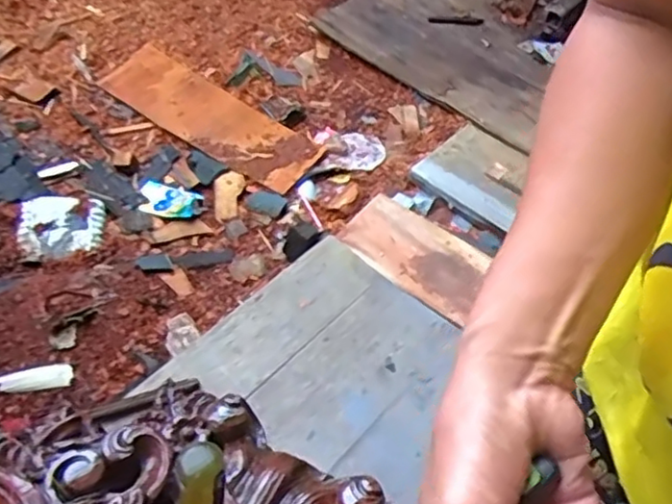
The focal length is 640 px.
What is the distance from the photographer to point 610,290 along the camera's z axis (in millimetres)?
317

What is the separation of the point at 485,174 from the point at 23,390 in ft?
3.72

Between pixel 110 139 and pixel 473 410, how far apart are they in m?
1.61

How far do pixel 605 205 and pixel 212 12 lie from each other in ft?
6.29

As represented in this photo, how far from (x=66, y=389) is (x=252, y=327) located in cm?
36.8

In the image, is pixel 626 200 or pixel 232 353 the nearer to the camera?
pixel 626 200

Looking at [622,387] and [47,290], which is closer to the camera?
[622,387]

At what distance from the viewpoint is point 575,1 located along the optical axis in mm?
2148

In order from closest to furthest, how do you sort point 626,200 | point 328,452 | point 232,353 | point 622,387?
point 626,200, point 622,387, point 328,452, point 232,353

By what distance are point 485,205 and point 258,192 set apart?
571 millimetres

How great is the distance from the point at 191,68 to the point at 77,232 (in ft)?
2.19

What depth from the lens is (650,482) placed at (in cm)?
40.3

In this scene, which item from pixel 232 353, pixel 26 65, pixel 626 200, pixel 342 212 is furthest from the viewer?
pixel 26 65

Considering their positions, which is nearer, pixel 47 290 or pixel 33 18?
pixel 47 290

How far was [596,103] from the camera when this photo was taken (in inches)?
12.42

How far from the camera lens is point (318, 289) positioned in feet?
4.52

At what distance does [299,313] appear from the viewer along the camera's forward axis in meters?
1.33

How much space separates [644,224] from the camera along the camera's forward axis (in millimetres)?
314

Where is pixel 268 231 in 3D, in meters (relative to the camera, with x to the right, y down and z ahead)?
(-0.161, -0.050, 1.550)

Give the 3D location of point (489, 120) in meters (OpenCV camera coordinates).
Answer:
(0.433, -0.369, 1.791)

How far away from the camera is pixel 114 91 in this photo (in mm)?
1804

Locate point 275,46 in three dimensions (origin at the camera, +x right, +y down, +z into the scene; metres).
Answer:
(-0.184, -0.624, 1.954)

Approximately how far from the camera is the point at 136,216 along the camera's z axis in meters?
1.54
